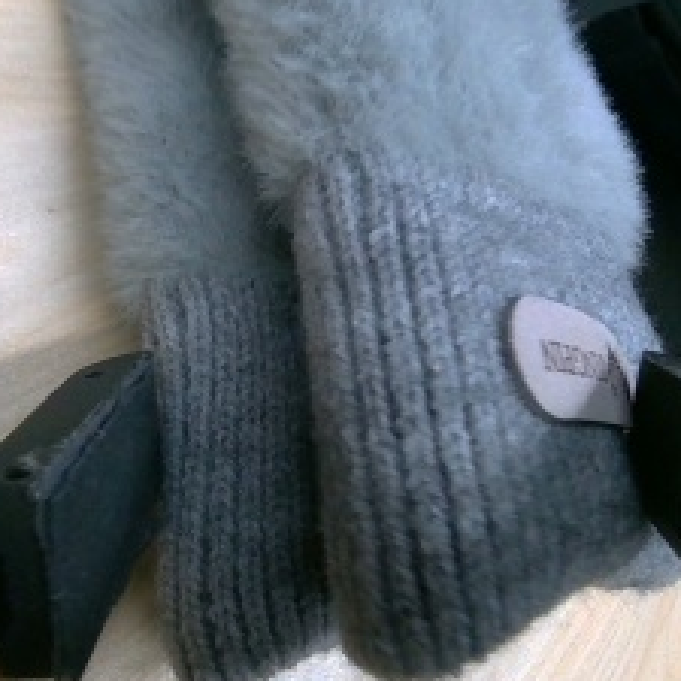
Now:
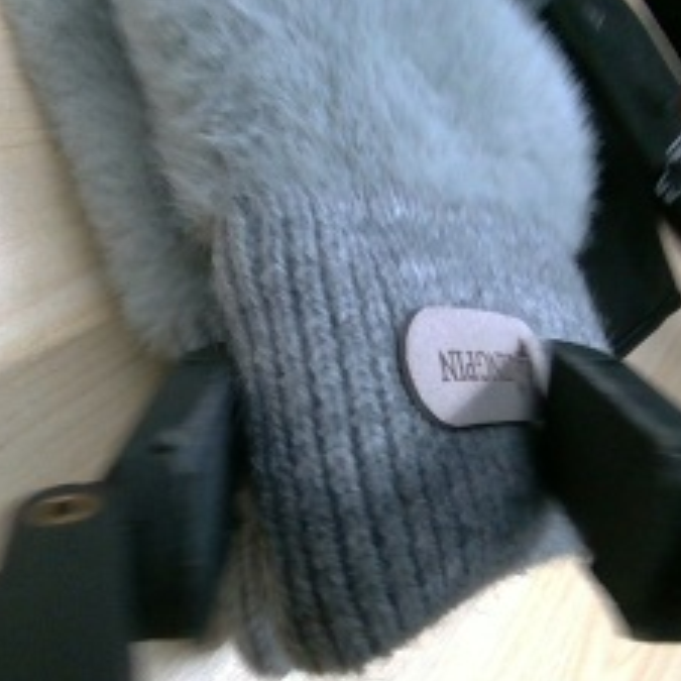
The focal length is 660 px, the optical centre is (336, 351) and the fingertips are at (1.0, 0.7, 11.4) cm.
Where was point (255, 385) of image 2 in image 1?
[348, 350]
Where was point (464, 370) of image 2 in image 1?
[563, 363]
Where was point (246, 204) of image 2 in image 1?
[353, 160]
